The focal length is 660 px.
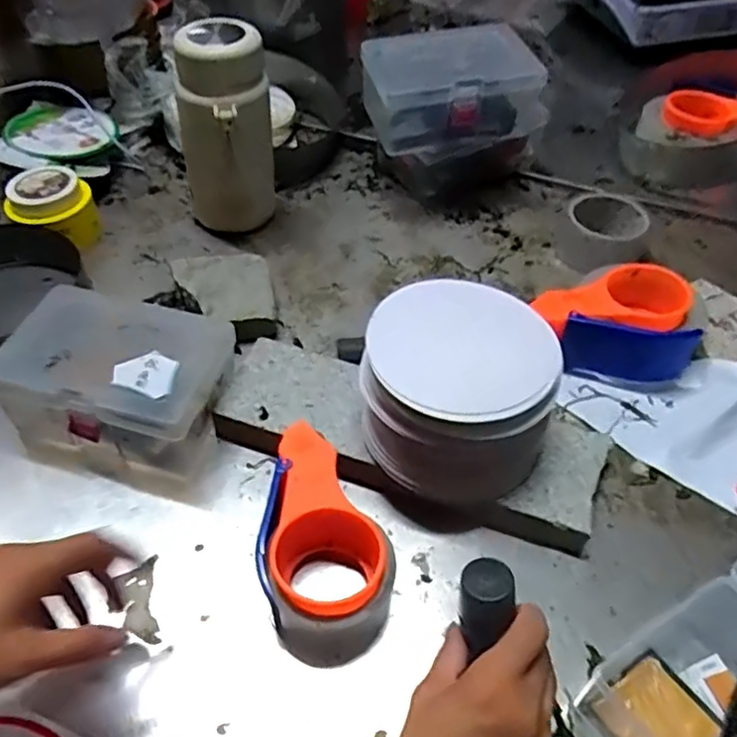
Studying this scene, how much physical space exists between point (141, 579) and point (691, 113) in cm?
85.7

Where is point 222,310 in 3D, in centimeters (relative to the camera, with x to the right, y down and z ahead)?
(-14.7, -5.7, 66.0)

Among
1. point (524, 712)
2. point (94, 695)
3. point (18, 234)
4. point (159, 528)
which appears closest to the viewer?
point (524, 712)

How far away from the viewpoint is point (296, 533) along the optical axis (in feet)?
1.54

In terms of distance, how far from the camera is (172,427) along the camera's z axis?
0.51 metres

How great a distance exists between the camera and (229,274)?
2.262 ft

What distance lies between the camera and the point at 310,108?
3.332ft

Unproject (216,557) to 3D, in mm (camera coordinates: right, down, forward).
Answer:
(-120, 149, 504)

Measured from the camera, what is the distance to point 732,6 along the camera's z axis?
3.635ft

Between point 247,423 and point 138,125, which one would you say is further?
point 138,125

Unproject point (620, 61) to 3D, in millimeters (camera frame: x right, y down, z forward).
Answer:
(423, -515, 1211)

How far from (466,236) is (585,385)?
0.820ft

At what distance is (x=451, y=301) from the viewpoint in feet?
1.79

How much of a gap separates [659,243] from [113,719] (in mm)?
751

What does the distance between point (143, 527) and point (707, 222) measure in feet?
2.42

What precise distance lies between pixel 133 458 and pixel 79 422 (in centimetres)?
5.7

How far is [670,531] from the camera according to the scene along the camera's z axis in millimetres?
544

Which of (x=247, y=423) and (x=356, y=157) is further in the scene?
(x=356, y=157)

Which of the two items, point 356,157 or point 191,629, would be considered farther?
point 356,157

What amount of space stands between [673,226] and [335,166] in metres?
0.42

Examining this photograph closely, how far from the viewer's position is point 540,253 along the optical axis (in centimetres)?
78.5

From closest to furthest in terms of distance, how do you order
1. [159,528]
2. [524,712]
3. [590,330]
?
1. [524,712]
2. [159,528]
3. [590,330]

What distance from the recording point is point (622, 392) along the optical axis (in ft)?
2.10
